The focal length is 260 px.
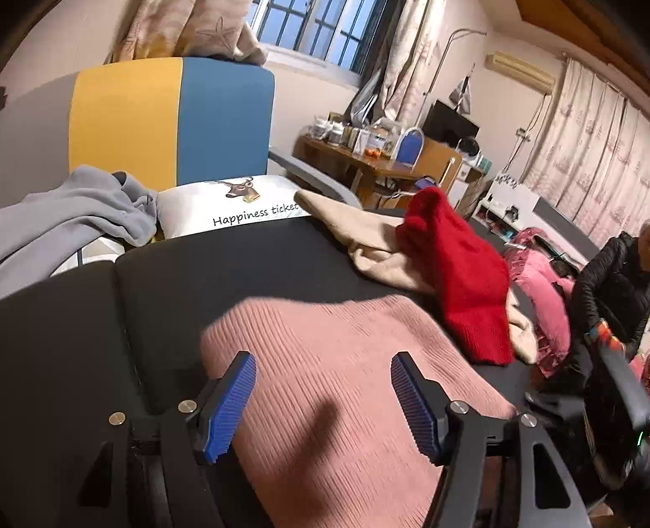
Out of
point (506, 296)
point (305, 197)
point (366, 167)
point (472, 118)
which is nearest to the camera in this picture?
point (506, 296)

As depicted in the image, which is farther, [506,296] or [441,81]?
[441,81]

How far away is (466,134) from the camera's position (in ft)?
6.922

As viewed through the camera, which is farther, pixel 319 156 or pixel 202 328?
pixel 319 156

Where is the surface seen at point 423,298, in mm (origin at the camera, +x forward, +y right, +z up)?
(414, 167, -57)

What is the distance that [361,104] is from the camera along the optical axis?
1.405 meters

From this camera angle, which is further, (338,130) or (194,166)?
(338,130)

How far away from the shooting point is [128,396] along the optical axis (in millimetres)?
170

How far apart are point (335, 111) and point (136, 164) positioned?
1177 millimetres

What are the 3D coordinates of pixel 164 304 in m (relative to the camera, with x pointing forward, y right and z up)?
(0.268, -0.195, -0.045)

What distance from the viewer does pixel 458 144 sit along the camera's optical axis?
6.981 ft

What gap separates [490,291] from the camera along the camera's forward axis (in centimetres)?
37.6

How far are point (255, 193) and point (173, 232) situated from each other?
0.873 ft

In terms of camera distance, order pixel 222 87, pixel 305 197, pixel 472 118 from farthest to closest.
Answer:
pixel 472 118 → pixel 222 87 → pixel 305 197

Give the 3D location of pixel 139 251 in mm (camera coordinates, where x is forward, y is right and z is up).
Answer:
(322, -283, 25)

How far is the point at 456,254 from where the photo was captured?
1.276 ft

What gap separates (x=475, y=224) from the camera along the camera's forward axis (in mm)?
2309

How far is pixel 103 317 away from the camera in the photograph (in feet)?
0.720

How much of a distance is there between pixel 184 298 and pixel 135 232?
1.431 ft

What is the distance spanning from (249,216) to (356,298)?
1.405 ft

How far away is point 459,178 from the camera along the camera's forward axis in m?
2.033

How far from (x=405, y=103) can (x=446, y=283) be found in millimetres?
1573

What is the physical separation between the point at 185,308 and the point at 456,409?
296 millimetres
